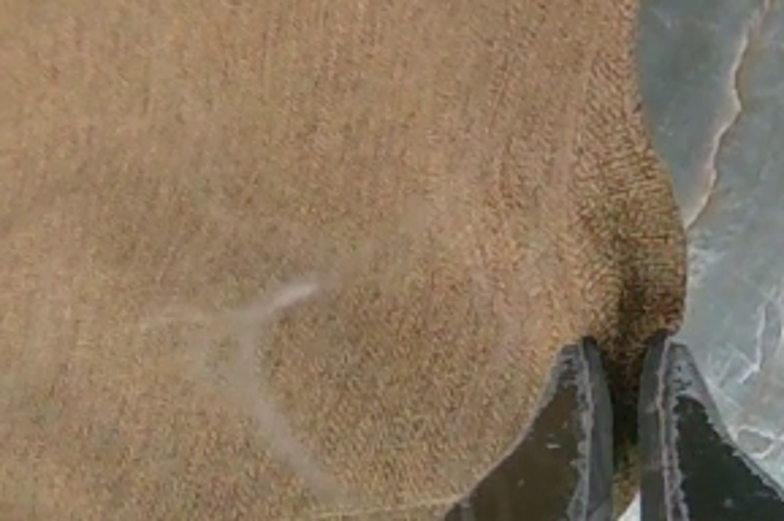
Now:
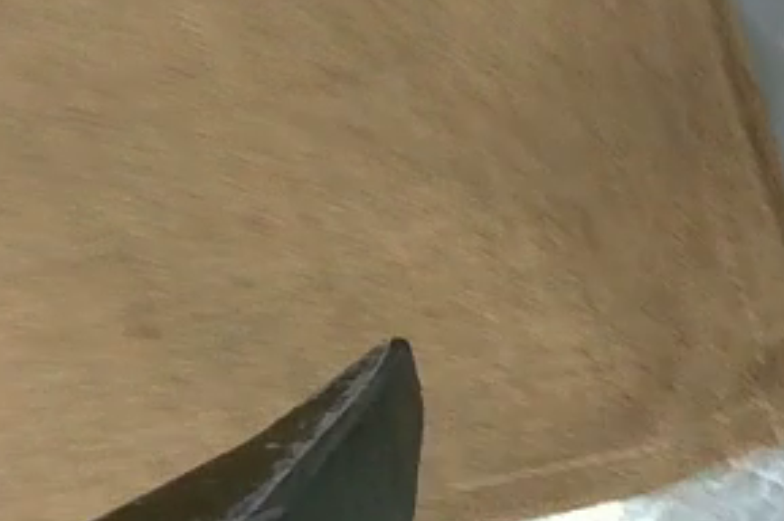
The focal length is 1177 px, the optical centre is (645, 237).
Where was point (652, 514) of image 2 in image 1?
hidden
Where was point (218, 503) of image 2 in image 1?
on the gripper
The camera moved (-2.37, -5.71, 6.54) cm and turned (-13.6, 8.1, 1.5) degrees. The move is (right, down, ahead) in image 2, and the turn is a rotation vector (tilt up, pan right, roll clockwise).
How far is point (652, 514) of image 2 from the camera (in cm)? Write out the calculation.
Same point in image 1: hidden, so can't triangulate
Depth ≈ 20.3 cm
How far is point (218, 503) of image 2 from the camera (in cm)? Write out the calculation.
Same point in image 1: it moves with the camera, so can't triangulate
Depth ≈ 9.2 cm
